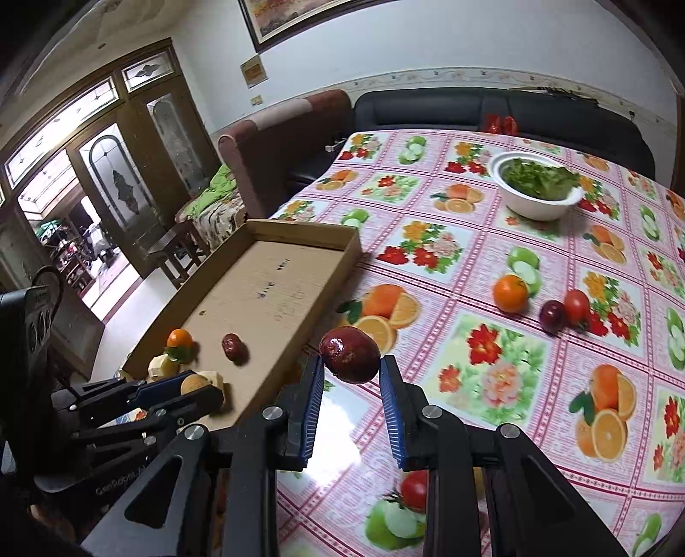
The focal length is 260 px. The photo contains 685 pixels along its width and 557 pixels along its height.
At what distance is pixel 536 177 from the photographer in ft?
0.895

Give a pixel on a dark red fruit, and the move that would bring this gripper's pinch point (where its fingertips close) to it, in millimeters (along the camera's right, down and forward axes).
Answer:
(350, 354), offset (-1, -11, -16)

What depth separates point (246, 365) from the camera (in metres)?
0.245

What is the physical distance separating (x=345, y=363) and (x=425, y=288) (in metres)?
0.179

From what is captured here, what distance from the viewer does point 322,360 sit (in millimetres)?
118

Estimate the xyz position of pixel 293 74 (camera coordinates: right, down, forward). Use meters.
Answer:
(-0.451, -1.789, 1.546)

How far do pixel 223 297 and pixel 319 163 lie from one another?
128.0cm

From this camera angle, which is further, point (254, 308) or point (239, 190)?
point (239, 190)

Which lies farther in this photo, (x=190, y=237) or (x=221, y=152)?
(x=190, y=237)

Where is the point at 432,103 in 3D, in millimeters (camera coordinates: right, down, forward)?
(453, -1048, 1116)

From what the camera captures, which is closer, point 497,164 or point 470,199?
point 497,164

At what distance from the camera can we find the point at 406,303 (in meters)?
0.260

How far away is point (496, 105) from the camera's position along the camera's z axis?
91.3cm

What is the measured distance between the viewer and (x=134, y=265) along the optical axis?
221.4 cm

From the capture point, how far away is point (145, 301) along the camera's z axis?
1977 millimetres

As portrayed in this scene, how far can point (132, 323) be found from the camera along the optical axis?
180.7 centimetres

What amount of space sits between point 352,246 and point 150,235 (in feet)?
10.174

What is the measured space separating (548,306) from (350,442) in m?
0.205
